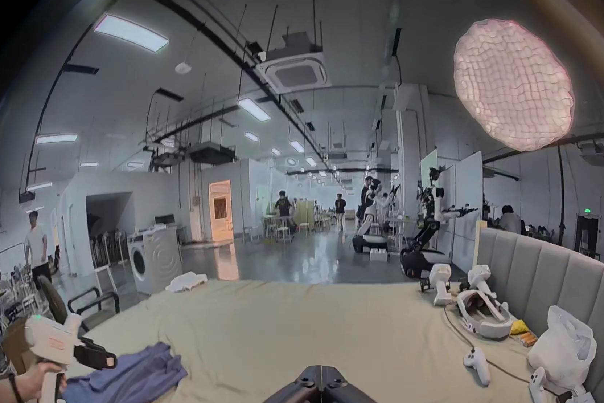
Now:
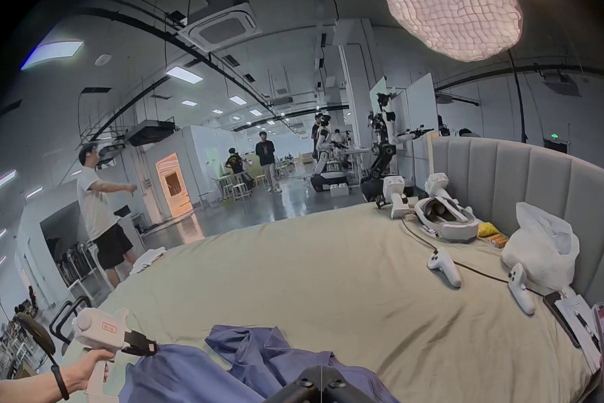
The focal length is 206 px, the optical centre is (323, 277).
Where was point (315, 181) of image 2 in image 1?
[357, 242]
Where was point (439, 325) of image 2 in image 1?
out of view
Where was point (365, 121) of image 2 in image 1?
[413, 190]
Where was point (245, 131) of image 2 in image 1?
[297, 177]
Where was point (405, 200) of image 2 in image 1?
[448, 288]
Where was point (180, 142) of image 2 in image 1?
[236, 171]
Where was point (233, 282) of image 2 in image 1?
[280, 341]
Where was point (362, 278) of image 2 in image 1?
[406, 367]
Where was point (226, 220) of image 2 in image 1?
[264, 259]
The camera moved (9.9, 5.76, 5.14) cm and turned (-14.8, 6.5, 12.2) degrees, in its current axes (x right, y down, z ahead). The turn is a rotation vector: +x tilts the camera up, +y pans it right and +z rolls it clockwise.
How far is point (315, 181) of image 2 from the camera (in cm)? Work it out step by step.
In image 1: (357, 242)
Lens distortion: too large to triangulate
Depth ~ 374.5 cm
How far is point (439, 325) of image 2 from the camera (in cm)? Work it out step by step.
In image 1: out of view, so can't triangulate
Depth ~ 35.2 cm
